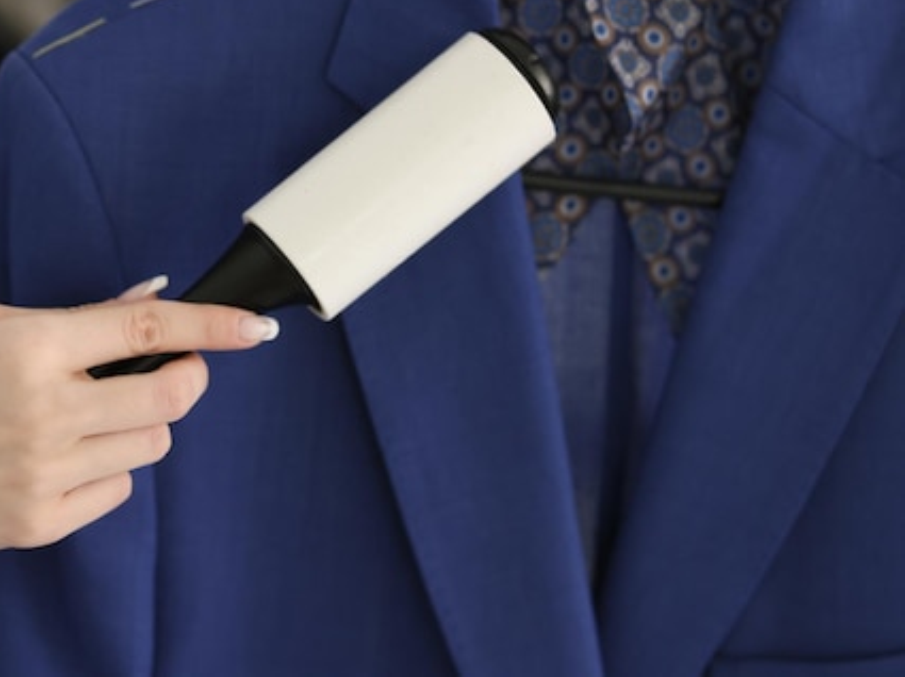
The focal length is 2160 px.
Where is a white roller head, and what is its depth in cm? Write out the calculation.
Location: (409, 167)
Endpoints: (292, 265), (537, 62)
Size in the image = √((537 − 292)² + (265 − 62)²) = 318 px
Physical size ≈ 10.0 cm
Distance = focal length × physical size / size in the image = 2160 × 10.0 / 318 = 67.9 cm
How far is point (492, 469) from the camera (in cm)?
73.8
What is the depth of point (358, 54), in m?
0.741
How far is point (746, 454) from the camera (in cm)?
73.1
